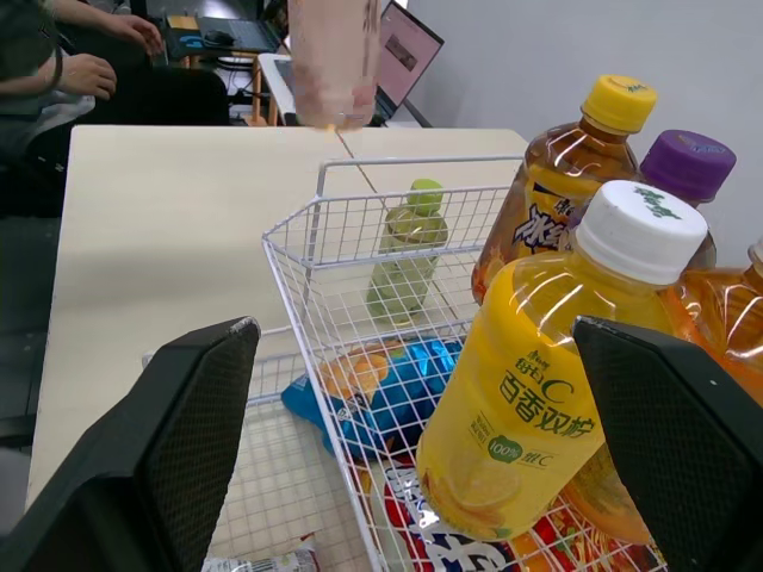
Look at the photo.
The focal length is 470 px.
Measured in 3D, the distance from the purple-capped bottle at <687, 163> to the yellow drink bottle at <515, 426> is 13.3cm.
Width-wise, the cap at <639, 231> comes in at 3.1cm.
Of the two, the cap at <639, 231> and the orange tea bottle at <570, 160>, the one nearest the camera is the cap.
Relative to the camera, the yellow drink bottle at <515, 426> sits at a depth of 16.5cm.
